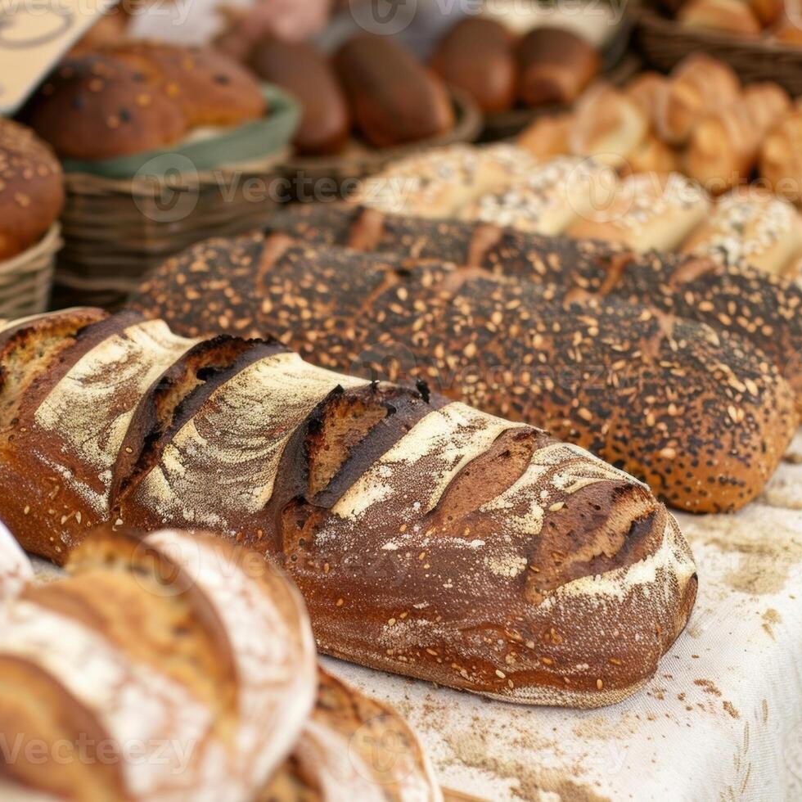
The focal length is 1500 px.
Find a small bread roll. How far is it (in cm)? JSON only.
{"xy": [648, 214], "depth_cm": 112.6}
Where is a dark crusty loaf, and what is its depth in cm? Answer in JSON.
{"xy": [321, 493], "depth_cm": 69.0}
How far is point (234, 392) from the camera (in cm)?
74.6
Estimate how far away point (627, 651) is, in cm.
67.3
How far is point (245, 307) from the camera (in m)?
0.904
